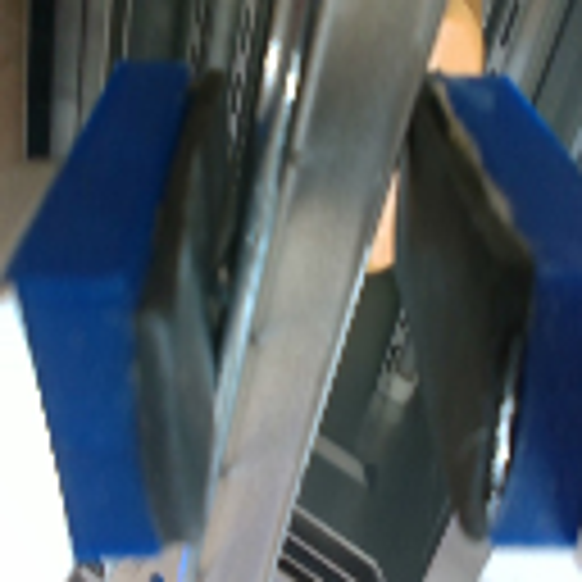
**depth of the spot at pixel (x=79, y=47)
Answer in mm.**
Approximately 212 millimeters.

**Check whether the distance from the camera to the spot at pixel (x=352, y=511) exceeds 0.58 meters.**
No.

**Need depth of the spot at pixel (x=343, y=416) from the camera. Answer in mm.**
Approximately 322 millimeters.

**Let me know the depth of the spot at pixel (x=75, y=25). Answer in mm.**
Approximately 210 millimeters.

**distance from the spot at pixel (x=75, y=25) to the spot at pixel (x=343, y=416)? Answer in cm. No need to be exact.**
Approximately 20 centimeters.

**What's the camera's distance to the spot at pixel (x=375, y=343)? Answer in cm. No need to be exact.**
Approximately 33 centimeters.

